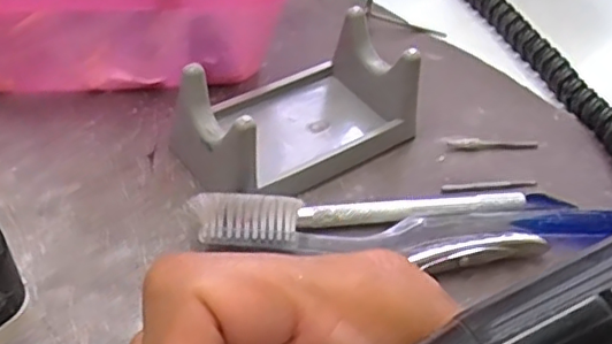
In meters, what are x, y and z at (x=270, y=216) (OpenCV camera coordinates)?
(-0.013, 0.016, 0.246)

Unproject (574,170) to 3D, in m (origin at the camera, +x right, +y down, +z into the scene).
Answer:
(0.117, 0.000, 0.306)

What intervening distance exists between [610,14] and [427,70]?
0.477ft

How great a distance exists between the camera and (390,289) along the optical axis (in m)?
0.136

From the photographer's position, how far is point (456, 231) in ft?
0.856

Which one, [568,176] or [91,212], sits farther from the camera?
[568,176]

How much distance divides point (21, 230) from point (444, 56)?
22.0cm

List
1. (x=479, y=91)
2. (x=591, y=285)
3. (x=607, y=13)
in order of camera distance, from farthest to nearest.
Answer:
1. (x=607, y=13)
2. (x=479, y=91)
3. (x=591, y=285)

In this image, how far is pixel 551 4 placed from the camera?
41.8 centimetres

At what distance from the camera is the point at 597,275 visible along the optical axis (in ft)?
0.390

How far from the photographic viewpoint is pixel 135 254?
0.245m

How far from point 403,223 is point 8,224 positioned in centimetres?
14.6

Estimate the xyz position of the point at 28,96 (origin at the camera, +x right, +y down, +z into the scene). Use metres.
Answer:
(-0.122, -0.034, 0.299)

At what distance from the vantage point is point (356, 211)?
0.263 m

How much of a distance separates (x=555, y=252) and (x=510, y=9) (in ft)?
0.524

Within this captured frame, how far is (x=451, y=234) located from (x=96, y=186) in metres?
0.138

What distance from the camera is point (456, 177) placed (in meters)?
0.293

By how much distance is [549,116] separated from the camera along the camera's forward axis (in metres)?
0.329

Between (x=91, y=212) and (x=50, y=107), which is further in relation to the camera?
(x=50, y=107)

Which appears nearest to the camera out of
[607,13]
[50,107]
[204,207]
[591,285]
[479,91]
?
[591,285]

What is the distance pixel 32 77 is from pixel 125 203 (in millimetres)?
82

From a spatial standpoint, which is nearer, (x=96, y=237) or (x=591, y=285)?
(x=591, y=285)

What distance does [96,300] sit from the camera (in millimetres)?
230
